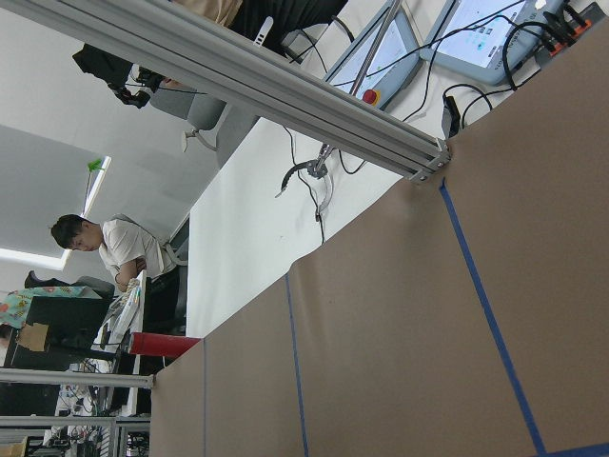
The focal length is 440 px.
[request] camera distance: the spot at column 201, row 325 less than the spot at column 503, row 57?
[reply] nope
[request] I need to know: is the spot at column 472, row 215 nearer the camera than the spot at column 250, row 198 is?
[reply] yep
[request] Estimate the distance from the camera to the spot at column 465, row 111.
[reply] about 0.7m
[request] Looking at this photo, is the spot at column 259, row 247 or the spot at column 198, row 327 farther from where the picture was taken?
[reply] the spot at column 198, row 327
